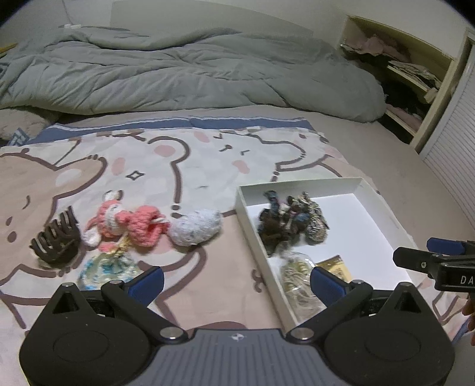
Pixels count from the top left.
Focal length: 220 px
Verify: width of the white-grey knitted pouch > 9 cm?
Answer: Nope
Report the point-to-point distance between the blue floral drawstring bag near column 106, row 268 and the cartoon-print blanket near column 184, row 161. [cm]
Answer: Roughly 27.8 cm
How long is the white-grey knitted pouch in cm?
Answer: Roughly 8.3 cm
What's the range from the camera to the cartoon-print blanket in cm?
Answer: Roughly 43.8 cm
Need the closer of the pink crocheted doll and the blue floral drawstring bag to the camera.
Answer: The blue floral drawstring bag
